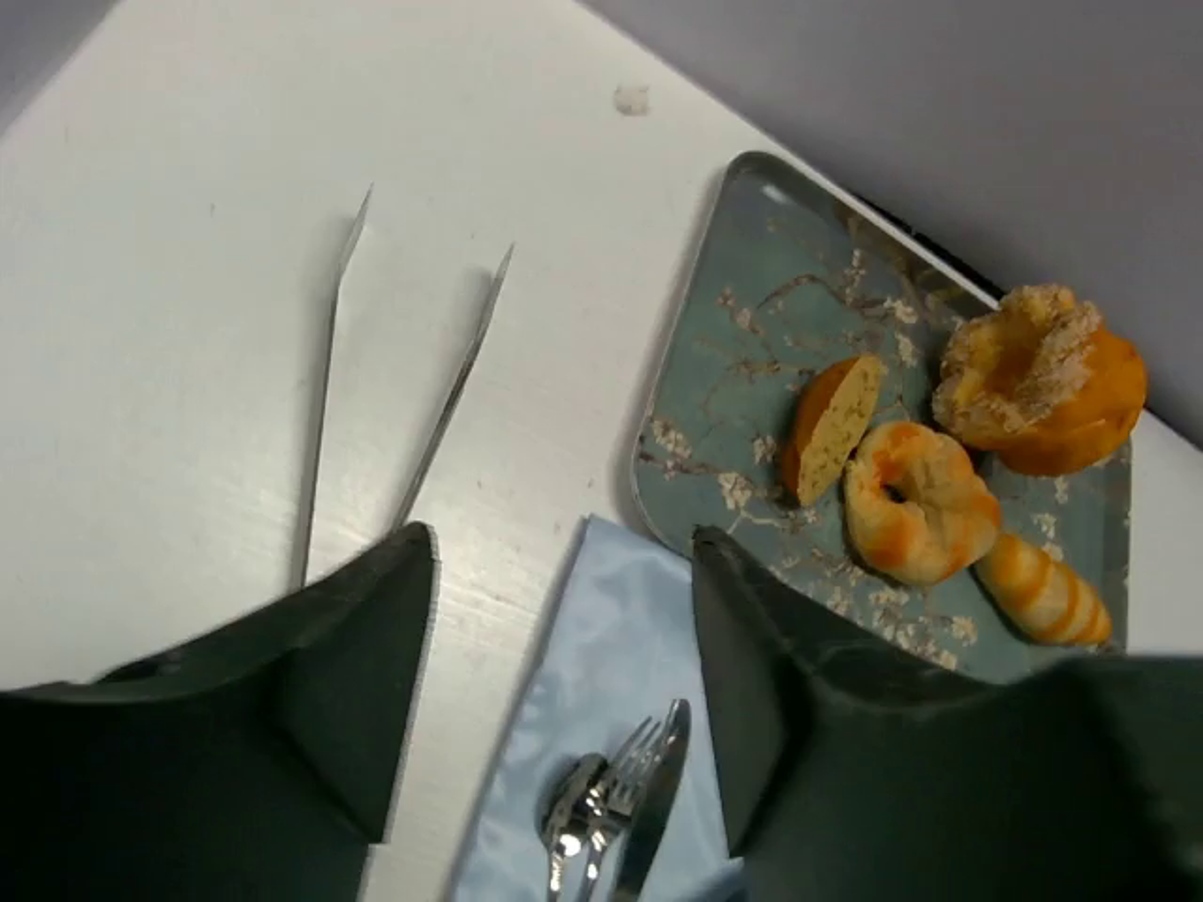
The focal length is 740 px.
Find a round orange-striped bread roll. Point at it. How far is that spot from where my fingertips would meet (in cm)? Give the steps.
Where the fingertips would meet: pixel (560, 541), depth: about 14.9 cm
Round orange-striped bread roll: pixel (1046, 600), depth: about 51.3 cm
Forward = object depth - fingertip depth = 51.3 - 14.9 = 36.4 cm
Right of the fingertips: about 32.7 cm
Down from the fingertips: about 8.3 cm
Straight-line distance = sqrt(forward^2 + right^2 + down^2) = sqrt(36.4^2 + 32.7^2 + 8.3^2) = 49.6 cm
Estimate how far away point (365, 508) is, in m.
0.37
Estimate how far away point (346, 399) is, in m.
0.38
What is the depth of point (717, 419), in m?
0.47
